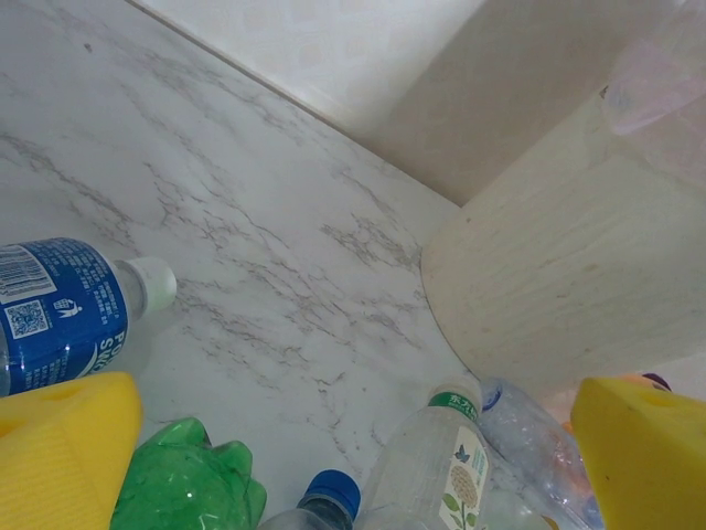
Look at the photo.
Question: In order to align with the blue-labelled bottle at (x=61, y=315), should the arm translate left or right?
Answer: left

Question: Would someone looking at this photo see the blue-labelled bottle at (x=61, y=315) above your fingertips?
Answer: yes

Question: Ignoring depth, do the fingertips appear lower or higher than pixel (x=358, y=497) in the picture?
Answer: higher

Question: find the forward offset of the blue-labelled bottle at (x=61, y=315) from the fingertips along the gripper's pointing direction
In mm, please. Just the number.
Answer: 63

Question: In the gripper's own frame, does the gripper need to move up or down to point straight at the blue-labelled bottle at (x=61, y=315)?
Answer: down

